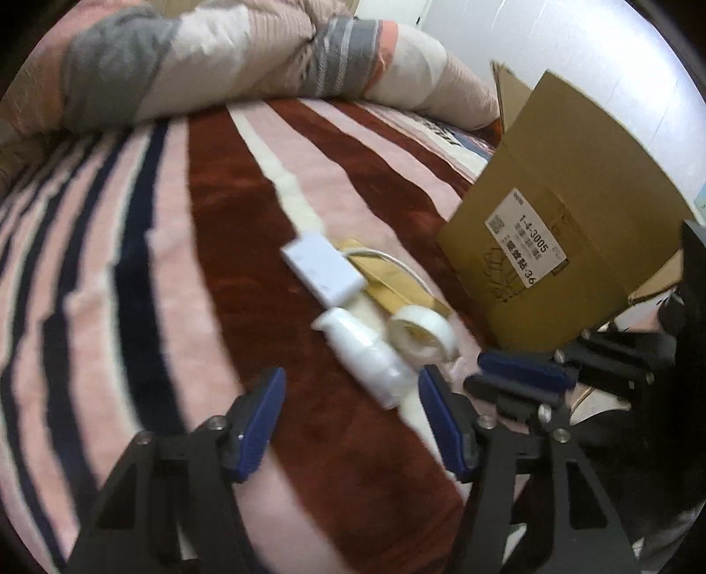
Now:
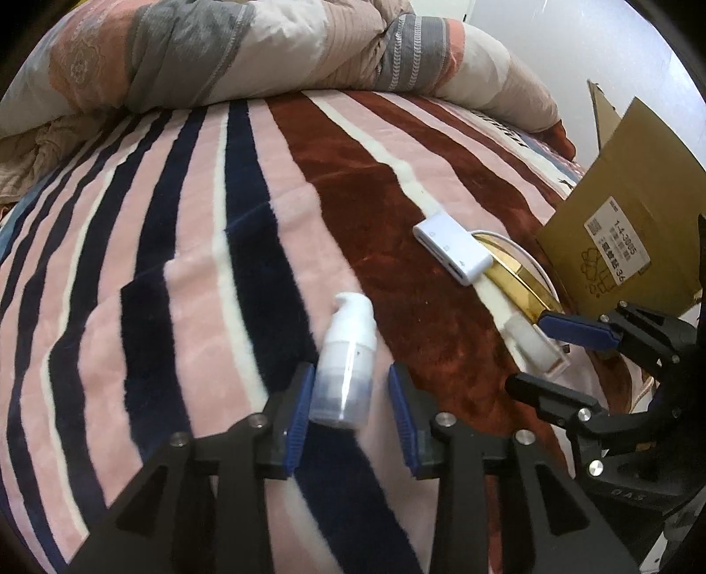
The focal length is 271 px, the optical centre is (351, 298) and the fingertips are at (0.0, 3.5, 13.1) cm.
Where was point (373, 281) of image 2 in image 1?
[228, 304]
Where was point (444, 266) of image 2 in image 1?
[307, 288]
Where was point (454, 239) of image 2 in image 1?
[320, 262]
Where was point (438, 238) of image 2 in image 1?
[302, 262]
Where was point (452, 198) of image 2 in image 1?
[337, 208]
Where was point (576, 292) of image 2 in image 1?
[482, 298]
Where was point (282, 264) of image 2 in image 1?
[147, 293]
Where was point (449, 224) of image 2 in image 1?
[319, 245]
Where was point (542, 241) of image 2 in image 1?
[443, 244]
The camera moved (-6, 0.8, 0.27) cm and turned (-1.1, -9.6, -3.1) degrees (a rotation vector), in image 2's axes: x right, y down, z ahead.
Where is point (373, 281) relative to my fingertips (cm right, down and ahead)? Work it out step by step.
In image 1: (228, 304)
Lens distortion: too large to triangulate
Depth by eye ≈ 15.2 cm
Right of the camera = (x - centre x) · depth / focal length = (373 - 351) · 15.2 / 271 = 1.2 cm
Down from the camera = (y - centre y) · depth / focal length = (281 - 298) · 15.2 / 271 = -1.0 cm
From the fingertips = (right, down, depth) - fingertips = (1.2, -1.0, 15.2) - (0.0, 3.5, 13.1) = (1.2, -4.5, 2.1) cm
Would the fingertips close on that exact spot? no
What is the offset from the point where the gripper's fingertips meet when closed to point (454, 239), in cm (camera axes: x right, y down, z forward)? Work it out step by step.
In image 1: (320, 262)
Lens distortion: too large to triangulate
Depth by eye ≈ 16.6 cm
Right of the camera ≈ 6.8 cm
Down from the camera ≈ -3.9 cm
From the fingertips = (right, down, depth) - fingertips = (6.8, -3.9, 16.6) - (0.0, 3.5, 13.1) = (6.8, -7.4, 3.5) cm
Would the fingertips close on that exact spot? no
